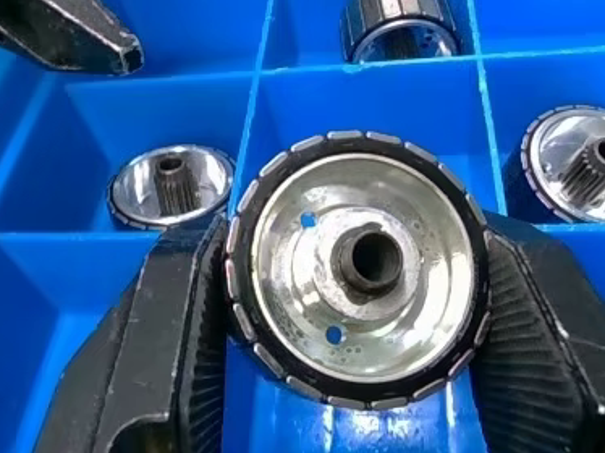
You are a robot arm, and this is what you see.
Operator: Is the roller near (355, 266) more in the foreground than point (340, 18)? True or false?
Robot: True.
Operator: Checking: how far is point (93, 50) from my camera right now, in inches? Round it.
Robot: 4 in from the camera.
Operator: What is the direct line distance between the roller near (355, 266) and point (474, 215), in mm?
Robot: Somewhere around 18 mm.
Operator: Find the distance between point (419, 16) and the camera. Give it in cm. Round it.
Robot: Its depth is about 16 cm.
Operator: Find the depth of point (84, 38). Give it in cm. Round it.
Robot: Close to 9 cm.
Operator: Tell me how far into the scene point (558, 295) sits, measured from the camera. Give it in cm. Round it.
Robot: Approximately 7 cm.
